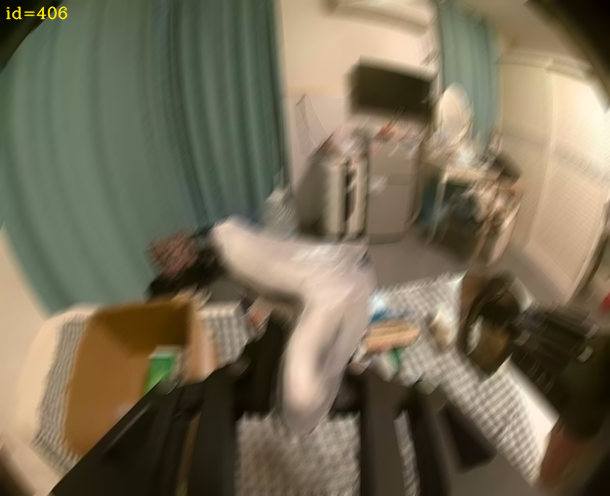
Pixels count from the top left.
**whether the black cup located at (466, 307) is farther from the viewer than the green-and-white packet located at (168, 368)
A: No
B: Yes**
A

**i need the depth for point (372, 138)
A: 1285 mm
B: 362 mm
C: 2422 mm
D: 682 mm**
A

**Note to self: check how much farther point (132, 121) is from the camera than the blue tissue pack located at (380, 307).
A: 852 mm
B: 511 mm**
B

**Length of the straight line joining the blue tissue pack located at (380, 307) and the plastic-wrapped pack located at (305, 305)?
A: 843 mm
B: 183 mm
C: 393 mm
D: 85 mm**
C

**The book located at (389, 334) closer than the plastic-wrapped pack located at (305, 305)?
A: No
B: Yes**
A

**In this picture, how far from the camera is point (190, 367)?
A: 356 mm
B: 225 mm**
B

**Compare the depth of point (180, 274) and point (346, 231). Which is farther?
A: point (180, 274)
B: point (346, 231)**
B

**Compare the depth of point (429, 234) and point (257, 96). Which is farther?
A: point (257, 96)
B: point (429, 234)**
B

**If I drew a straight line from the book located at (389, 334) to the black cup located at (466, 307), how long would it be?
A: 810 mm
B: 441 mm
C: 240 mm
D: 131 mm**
C

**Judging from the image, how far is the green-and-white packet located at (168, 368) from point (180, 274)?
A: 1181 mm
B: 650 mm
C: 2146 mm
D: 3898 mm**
A

